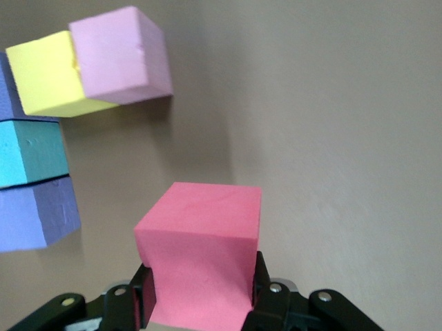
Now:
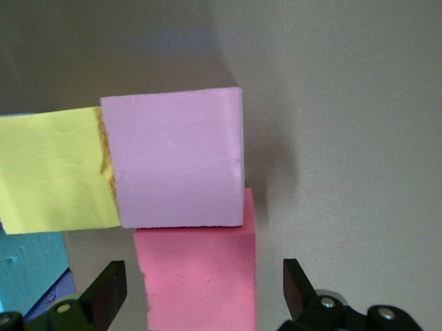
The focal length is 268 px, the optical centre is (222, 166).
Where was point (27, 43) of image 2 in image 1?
[41, 25]
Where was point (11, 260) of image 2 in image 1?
[29, 142]
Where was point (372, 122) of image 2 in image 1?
[247, 38]
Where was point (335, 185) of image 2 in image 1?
[233, 85]
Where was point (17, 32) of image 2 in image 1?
[36, 19]
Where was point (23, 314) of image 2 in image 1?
[36, 180]
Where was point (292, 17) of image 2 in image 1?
out of view
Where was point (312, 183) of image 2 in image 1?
[217, 86]
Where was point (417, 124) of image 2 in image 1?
[275, 35]
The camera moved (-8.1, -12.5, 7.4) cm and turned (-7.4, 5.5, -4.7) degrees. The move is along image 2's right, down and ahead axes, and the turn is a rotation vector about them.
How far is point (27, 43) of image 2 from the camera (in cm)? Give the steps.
Match in image 1: (41, 25)
Lens distortion: small
Without the rotation = (41, 25) rotated by (7.4, -5.5, 4.7) degrees = (-2, -55)
Disparity in y = -55 − 43 = -98 px
Pixels from centre = -55 − 166 = -221 px
Depth = (focal length × move down − pixels from centre × move ahead) / disparity = (268 × (-12.5) − (-221) × 7.4) / (-98) = (-3350 − (-1635.4)) / (-98) = -1714.6 / (-98) = 17.5 cm
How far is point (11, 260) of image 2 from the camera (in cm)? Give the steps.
Match in image 1: (29, 142)
Lens distortion: small
Without the rotation = (29, 142) rotated by (7.4, -5.5, 4.7) degrees = (-14, 84)
Disparity in y = 84 − 260 = -176 px
Pixels from centre = 84 − 166 = -82 px
Depth = (focal length × move down − pixels from centre × move ahead) / disparity = (268 × (-12.5) − (-82) × 7.4) / (-176) = (-3350 − (-606.8)) / (-176) = -2743.2 / (-176) = 15.6 cm
